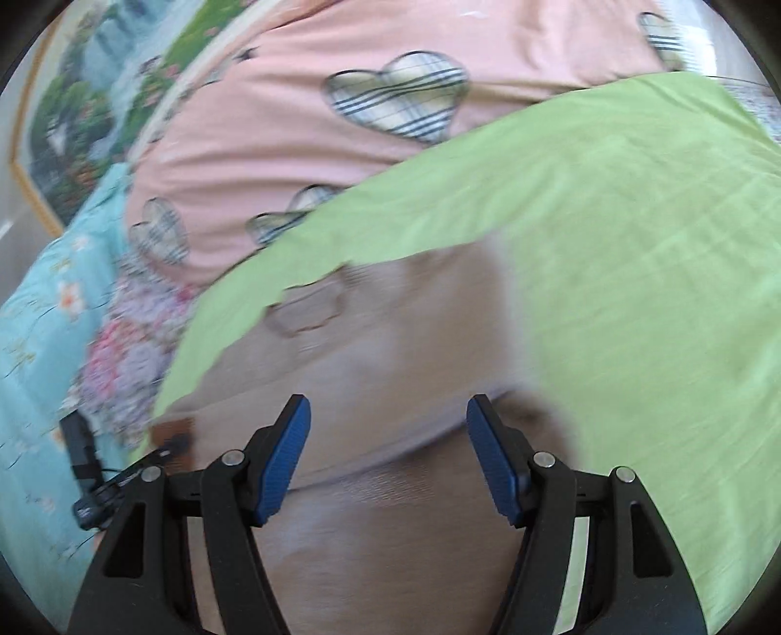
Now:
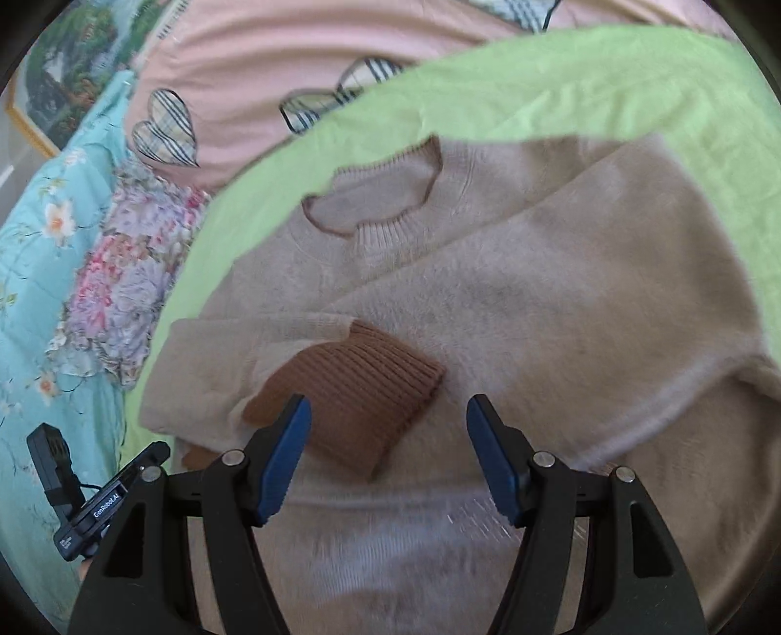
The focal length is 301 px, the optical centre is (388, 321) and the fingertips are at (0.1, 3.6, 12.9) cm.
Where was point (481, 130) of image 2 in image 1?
[380, 249]
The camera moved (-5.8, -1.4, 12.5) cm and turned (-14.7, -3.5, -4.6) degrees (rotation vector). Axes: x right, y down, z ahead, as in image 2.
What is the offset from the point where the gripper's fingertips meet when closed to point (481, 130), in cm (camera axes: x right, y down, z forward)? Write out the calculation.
Same point in image 1: (380, 249)
Lens distortion: too large to triangulate
Depth ≈ 21.8 cm
Right of the camera ≈ 8.2 cm
Down from the camera ≈ -16.9 cm
Offset = (right, down, depth) - fingertips = (8.2, -16.9, 21.8) - (0.1, 3.6, 12.9) = (8.1, -20.5, 8.9) cm
Would closing now pinch that exact spot? no
